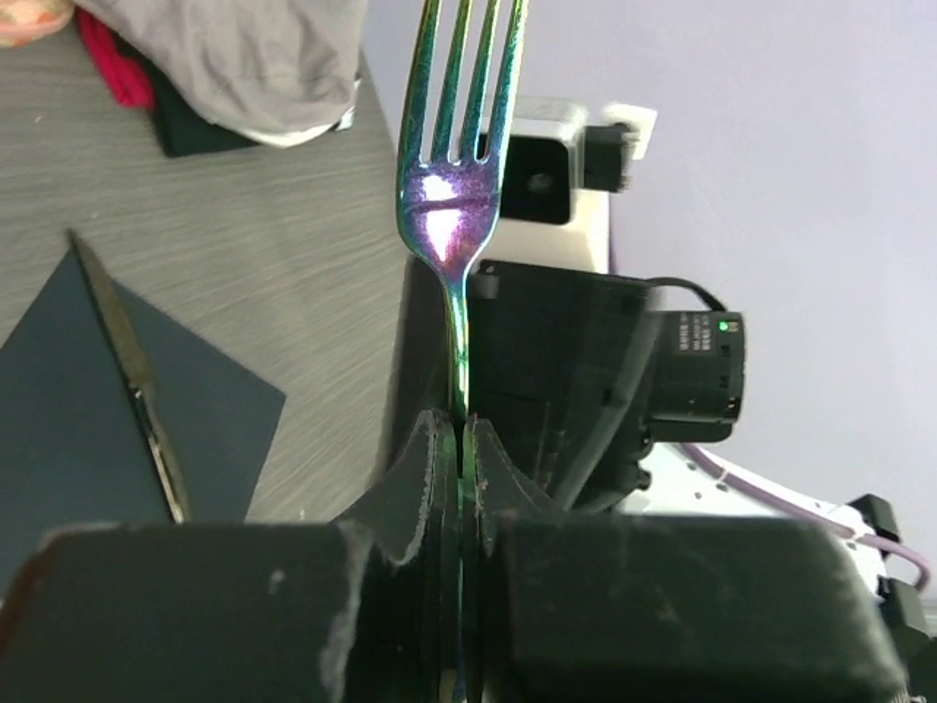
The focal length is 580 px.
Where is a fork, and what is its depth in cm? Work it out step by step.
Position in the image: (447, 191)
Edges: (396, 199), (498, 214)
Apparent size = √((498 − 396)² + (214 − 199)²) = 103 px
True size ≈ 2.1 cm
Depth = focal length × true size / apparent size = 580 × 2.1 / 103 = 11.8 cm
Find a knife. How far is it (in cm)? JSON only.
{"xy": [119, 328], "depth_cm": 38.4}
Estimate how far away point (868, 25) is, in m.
0.533
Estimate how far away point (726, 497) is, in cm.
34.8
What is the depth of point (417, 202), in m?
0.119
